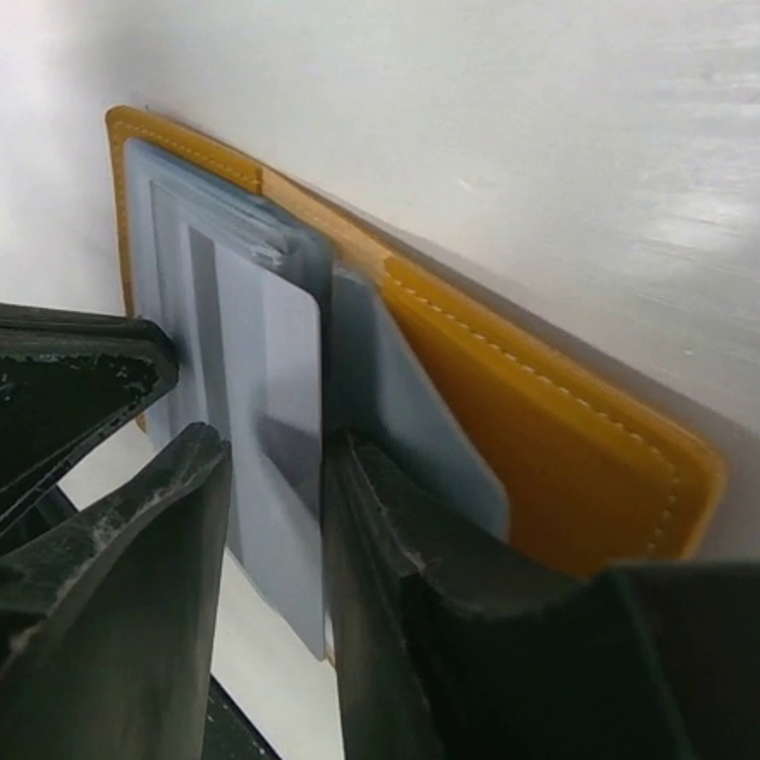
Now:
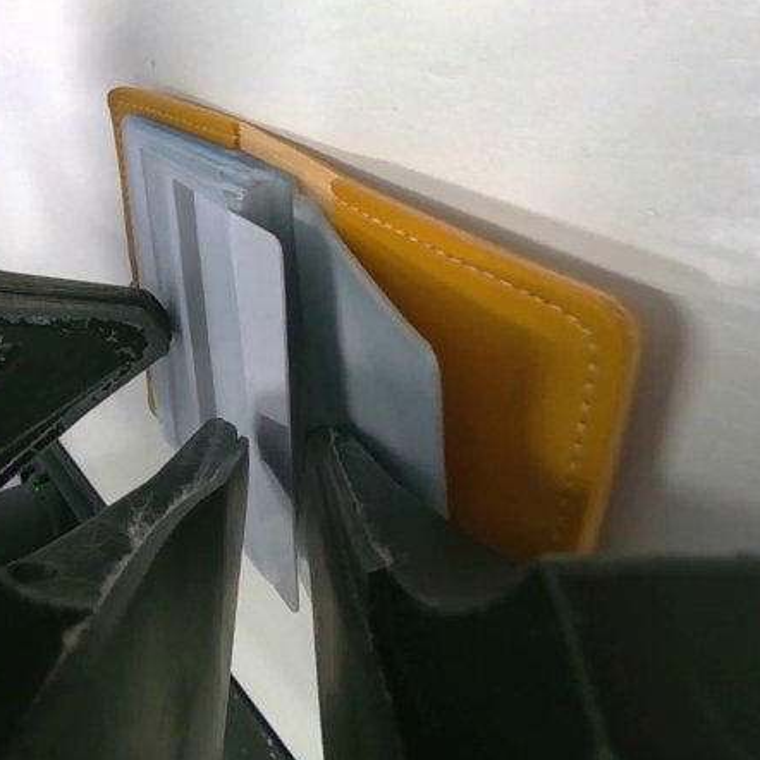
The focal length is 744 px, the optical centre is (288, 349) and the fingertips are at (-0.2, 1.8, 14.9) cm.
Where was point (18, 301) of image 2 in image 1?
[22, 338]
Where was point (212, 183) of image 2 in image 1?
[243, 241]
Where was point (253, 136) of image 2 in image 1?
[279, 185]
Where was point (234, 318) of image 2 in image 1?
[260, 366]
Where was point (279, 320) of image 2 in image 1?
[313, 379]
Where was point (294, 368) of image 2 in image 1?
[323, 422]
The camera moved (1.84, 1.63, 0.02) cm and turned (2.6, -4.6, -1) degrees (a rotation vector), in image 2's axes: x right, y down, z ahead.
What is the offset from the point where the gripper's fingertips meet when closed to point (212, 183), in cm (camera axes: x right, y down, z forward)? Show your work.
In image 1: (243, 241)
Lens distortion: small
Corrected for the turn = (243, 241) rotated by (-2.6, 4.6, 1) degrees = (304, 275)
Shift in x = 304 - 212 = 92 px
Pixels from centre = 304 - 288 = 16 px
Depth = (focal length * move right - pixels from centre * move ahead) / shift = (744 * 1.84 - 16 * 0.02) / 92 = (1368.96 - 0.32) / 92 = 1368.64 / 92 = 14.9 cm
Right of the camera = (x - centre x) * depth / focal length = (212 - 288) * 14.9 / 744 = -1.5 cm
Down from the camera = (y - centre y) * depth / focal length = (183 - 349) * 14.9 / 744 = -3.3 cm
From the fingertips = (right, down, depth) - fingertips = (-1.5, -3.3, 14.9) - (-0.2, 1.8, 14.9) = (-1.3, -5.1, 0.0) cm
If I closed now, would that point be between the fingertips? no
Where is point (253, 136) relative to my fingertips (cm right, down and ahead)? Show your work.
In image 1: (279, 185)
Lens distortion: small
Corrected for the turn = (279, 185) rotated by (-2.6, 4.6, 1) degrees = (341, 220)
Shift in x = 341 - 253 = 88 px
Pixels from centre = 341 - 288 = 53 px
Depth = (focal length * move right - pixels from centre * move ahead) / shift = (744 * 1.84 - 53 * 0.02) / 88 = (1368.96 - 1.06) / 88 = 1367.9 / 88 = 15.5 cm
Right of the camera = (x - centre x) * depth / focal length = (253 - 288) * 15.5 / 744 = -0.7 cm
Down from the camera = (y - centre y) * depth / focal length = (136 - 349) * 15.5 / 744 = -4.4 cm
From the fingertips = (right, down, depth) - fingertips = (-0.7, -4.4, 15.5) - (-0.2, 1.8, 14.9) = (-0.5, -6.2, 0.6) cm
If I closed now, would that point be between the fingertips? no
